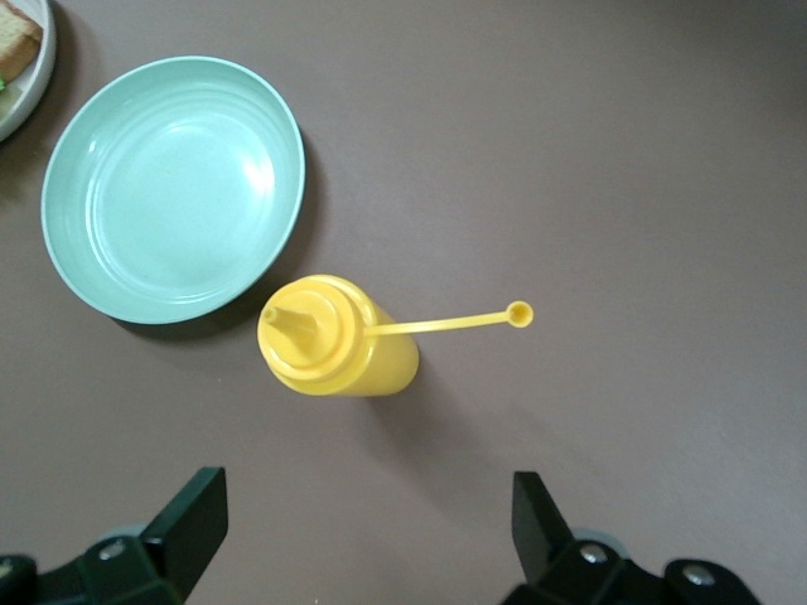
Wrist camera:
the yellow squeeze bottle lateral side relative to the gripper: left
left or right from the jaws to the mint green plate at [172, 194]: left
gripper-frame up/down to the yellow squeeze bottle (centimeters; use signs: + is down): -4.5
